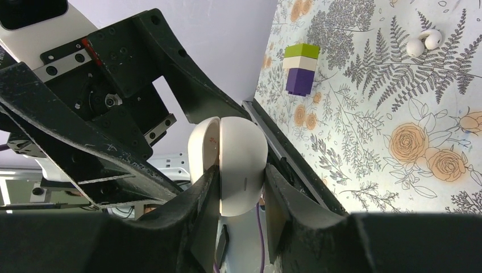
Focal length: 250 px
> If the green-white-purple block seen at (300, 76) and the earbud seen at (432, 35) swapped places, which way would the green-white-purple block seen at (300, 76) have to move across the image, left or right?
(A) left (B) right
(B) right
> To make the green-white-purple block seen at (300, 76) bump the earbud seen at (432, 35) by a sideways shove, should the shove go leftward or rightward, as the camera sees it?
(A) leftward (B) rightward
(B) rightward
